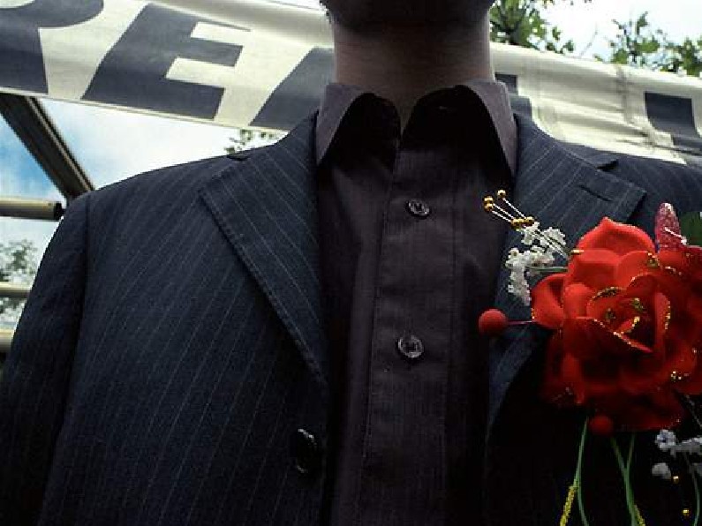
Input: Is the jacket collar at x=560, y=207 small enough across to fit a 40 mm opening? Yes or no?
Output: no
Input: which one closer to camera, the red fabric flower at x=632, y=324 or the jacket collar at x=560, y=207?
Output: the red fabric flower
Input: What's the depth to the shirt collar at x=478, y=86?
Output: about 975 mm
